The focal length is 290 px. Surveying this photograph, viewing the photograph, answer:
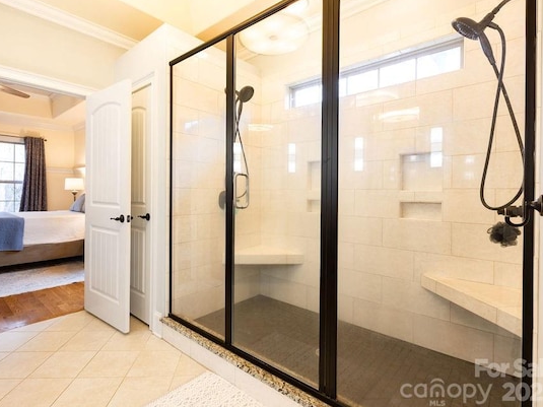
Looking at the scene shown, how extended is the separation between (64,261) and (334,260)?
4697 mm

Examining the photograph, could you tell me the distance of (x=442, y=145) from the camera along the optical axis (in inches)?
79.0

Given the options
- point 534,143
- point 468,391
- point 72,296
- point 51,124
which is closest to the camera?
point 534,143

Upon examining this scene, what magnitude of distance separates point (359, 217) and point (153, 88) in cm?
198

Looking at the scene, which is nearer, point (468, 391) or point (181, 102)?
point (468, 391)

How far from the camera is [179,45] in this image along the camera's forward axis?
89.7 inches

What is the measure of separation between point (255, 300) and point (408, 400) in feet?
4.53

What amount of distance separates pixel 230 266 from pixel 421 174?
4.98 feet

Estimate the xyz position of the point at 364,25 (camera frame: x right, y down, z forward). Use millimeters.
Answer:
(711, -1367, 2233)

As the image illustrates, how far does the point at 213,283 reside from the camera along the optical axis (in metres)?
2.40

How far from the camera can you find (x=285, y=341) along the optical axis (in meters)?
2.09

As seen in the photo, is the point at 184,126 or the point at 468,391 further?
the point at 184,126

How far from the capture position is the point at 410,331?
2.16 metres

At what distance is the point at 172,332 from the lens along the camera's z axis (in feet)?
7.01

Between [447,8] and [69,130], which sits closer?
[447,8]

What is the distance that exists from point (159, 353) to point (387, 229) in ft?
6.34

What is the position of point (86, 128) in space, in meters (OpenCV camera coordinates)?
(-1.74, -0.70, 2.57)

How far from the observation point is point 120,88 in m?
2.21

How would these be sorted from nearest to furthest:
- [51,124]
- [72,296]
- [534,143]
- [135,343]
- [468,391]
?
[534,143] → [468,391] → [135,343] → [72,296] → [51,124]

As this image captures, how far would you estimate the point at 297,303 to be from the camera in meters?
2.61

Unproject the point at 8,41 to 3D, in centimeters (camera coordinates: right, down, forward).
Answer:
(-206, -127, 210)

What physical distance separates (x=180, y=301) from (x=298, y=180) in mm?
1484

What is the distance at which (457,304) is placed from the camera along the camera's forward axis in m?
1.95
